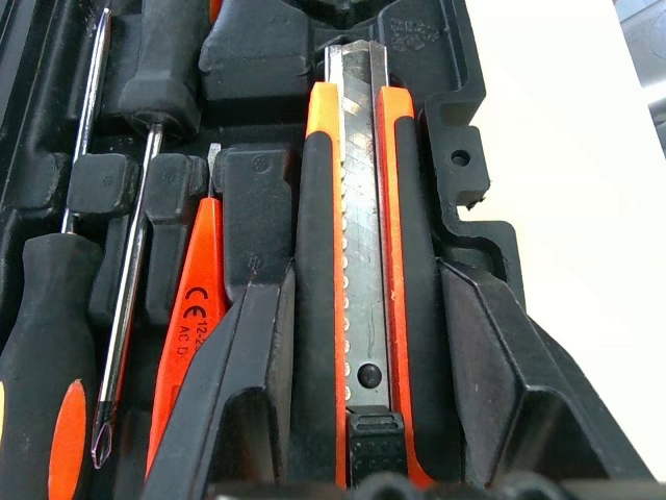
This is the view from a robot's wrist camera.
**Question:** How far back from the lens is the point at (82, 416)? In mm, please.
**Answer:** Maybe 102 millimetres.

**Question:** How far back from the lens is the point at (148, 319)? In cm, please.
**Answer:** I'd say 11.2 centimetres.

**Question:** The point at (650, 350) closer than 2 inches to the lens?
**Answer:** no

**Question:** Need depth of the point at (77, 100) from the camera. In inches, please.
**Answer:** Somewhere near 5.4 inches.

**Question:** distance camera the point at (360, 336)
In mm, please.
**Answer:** The camera is 90 millimetres from the point at (360, 336).

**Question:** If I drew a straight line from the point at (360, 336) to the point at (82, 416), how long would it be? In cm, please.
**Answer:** About 7.3 centimetres apart.

